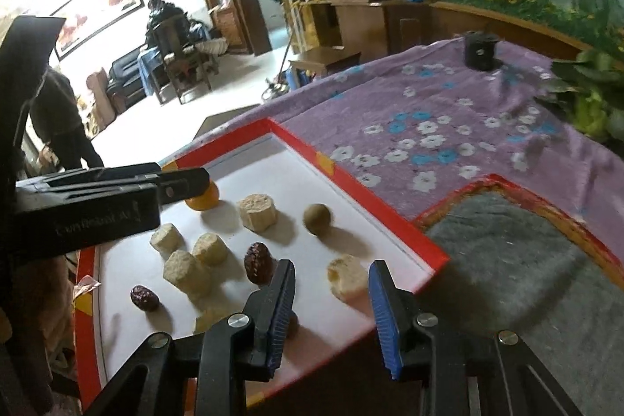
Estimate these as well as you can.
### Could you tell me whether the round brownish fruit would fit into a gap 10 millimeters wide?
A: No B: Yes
A

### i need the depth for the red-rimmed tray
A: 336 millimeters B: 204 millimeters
B

